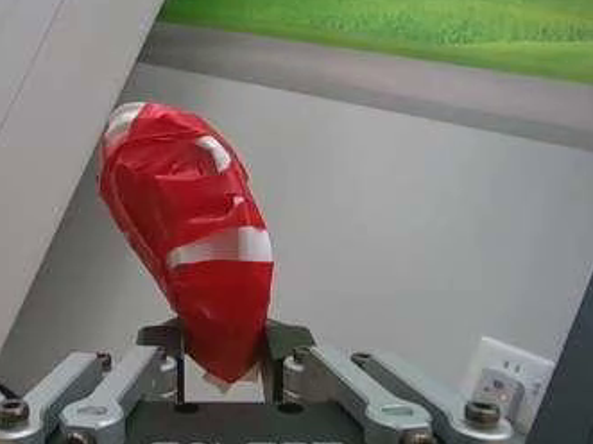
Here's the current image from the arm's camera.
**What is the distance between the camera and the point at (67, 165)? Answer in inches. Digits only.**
36.0

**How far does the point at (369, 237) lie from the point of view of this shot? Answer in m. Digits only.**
0.981

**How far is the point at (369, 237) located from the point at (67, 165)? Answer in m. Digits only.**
0.422

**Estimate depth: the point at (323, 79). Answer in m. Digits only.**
1.087

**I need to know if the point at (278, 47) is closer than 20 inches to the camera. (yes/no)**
No.

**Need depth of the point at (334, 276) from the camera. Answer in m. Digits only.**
0.987

